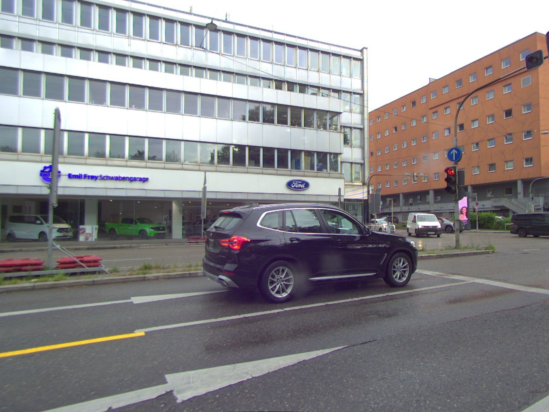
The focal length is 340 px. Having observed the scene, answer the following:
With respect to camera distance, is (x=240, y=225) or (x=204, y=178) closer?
(x=240, y=225)

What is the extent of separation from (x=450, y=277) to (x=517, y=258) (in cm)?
545

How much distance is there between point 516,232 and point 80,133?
34.5m

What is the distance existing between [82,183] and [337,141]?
66.0 feet

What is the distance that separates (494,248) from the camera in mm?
14705

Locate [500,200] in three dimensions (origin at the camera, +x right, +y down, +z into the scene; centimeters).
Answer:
(3465, -79, 5238)

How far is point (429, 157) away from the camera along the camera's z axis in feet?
224

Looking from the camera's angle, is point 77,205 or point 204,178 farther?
point 77,205

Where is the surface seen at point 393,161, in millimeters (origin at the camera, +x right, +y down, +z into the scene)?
(27452, -9846, 78565)

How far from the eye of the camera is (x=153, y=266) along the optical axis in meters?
8.35

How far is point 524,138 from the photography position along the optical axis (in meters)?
51.9

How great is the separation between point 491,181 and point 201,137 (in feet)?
181

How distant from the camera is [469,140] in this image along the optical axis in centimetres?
6025

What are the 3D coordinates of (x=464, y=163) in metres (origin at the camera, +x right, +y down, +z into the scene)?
(33.97, -7.35, 61.13)

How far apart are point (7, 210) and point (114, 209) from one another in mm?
9696

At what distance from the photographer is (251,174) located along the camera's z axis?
87.2 feet

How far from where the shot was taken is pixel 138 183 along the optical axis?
23427 millimetres

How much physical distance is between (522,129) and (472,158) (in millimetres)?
8467

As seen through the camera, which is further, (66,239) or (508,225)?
(508,225)

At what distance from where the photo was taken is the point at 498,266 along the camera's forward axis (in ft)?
31.6

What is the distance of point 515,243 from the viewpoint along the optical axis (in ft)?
55.6

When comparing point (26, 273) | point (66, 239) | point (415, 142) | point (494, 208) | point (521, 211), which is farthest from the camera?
point (415, 142)

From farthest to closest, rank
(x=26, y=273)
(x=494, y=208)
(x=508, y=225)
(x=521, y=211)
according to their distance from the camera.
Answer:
(x=494, y=208), (x=521, y=211), (x=508, y=225), (x=26, y=273)
